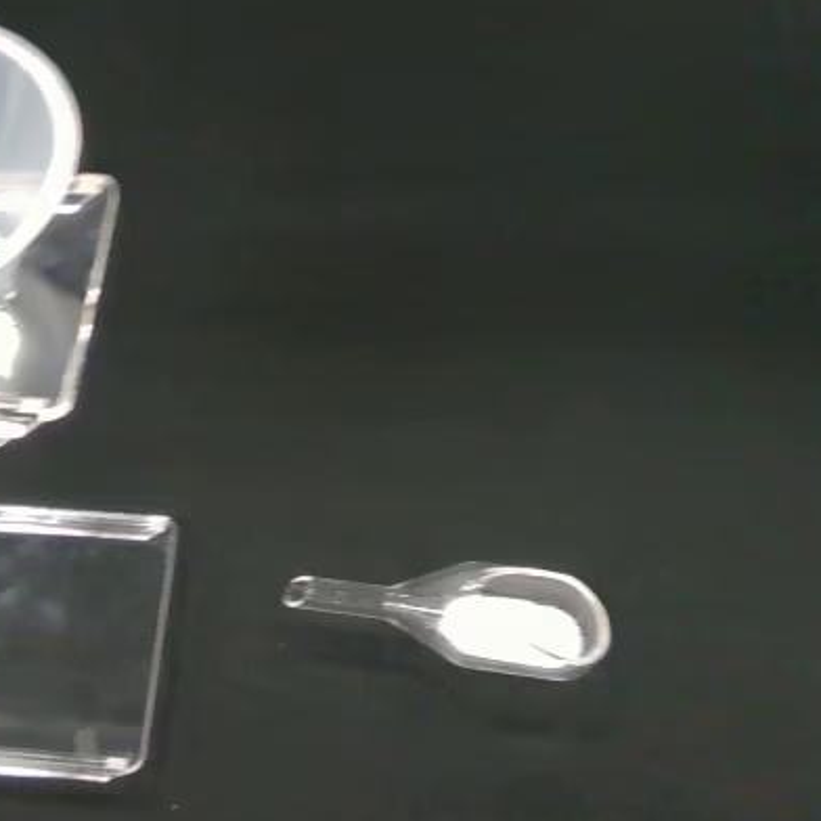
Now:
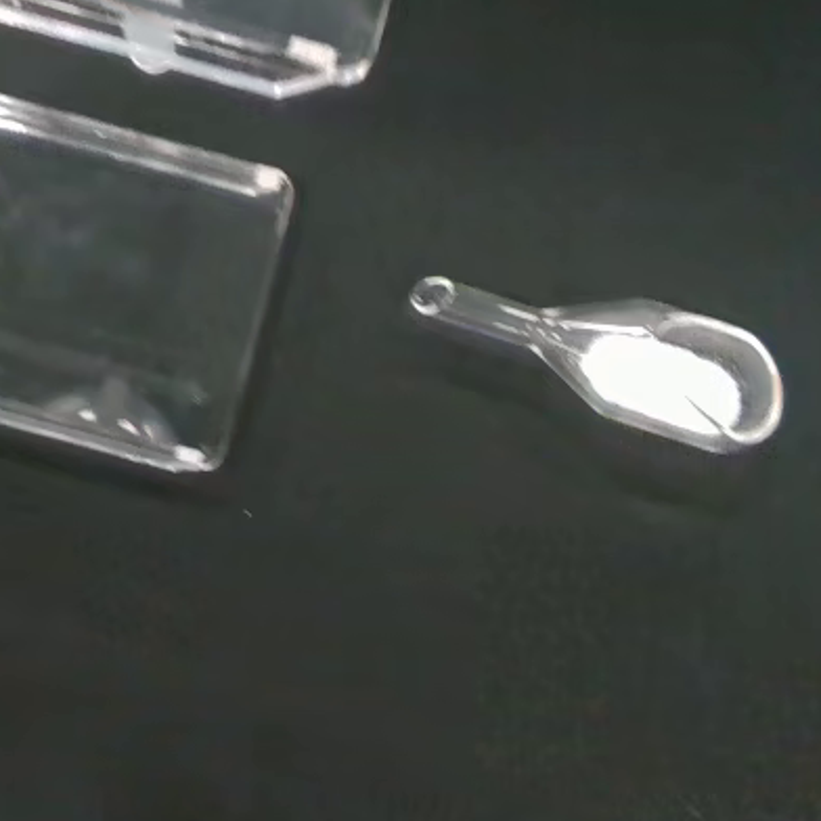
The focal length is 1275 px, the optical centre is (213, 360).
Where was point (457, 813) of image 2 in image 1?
out of view
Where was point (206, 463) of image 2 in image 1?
[131, 767]
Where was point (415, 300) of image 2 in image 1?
[287, 598]
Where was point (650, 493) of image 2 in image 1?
[516, 725]
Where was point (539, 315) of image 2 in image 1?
[390, 591]
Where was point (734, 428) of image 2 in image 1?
[580, 654]
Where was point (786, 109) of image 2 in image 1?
[572, 393]
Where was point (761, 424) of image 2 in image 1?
[596, 646]
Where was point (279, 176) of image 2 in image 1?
[165, 520]
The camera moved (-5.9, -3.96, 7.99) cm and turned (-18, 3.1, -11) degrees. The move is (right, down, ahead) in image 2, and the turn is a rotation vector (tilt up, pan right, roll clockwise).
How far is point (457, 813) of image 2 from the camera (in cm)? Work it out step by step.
Match in image 1: out of view, so can't triangulate
Depth by eye ≈ 32.7 cm
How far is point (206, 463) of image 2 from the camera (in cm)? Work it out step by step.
Match in image 1: (131, 767)
Lens distortion: small
Without the rotation = (131, 767) rotated by (18, -3.1, 11) degrees = (31, 328)
Shift in x = 31 − 206 = -175 px
Pixels from centre = 31 − 213 = -182 px
Depth = (focal length × move right − pixels from centre × move ahead) ÷ shift = (1275 × (-5.9) − (-182) × 7.99) ÷ (-175) = (-7522.5 − (-1454.18)) ÷ (-175) = -6068.32 ÷ (-175) = 34.7 cm
